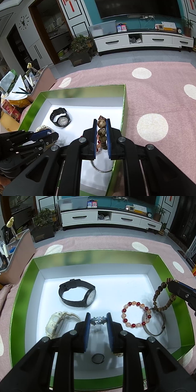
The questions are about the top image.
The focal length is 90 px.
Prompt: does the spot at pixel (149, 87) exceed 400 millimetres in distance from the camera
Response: No.

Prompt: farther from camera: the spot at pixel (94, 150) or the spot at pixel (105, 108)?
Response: The spot at pixel (105, 108).

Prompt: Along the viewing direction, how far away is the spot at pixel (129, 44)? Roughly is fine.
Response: 1350 millimetres.

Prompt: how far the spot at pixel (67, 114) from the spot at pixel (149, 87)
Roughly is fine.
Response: 244 millimetres.

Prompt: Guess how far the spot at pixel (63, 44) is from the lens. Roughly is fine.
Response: 2815 millimetres.

